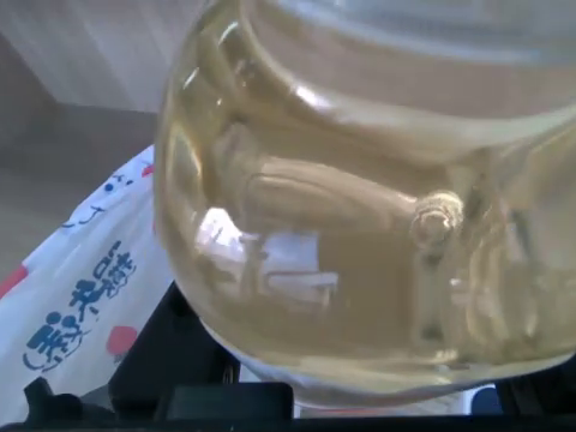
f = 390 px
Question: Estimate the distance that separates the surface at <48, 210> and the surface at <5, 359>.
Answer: The segment joining the surface at <48, 210> and the surface at <5, 359> has a length of 36.5 cm.

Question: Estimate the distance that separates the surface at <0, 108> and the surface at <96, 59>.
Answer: The segment joining the surface at <0, 108> and the surface at <96, 59> has a length of 16.7 cm.

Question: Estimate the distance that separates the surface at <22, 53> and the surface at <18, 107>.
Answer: The segment joining the surface at <22, 53> and the surface at <18, 107> has a length of 7.9 cm.

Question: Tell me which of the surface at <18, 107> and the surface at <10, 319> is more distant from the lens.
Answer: Between the surface at <18, 107> and the surface at <10, 319>, the more distant from the lens is the surface at <18, 107>.

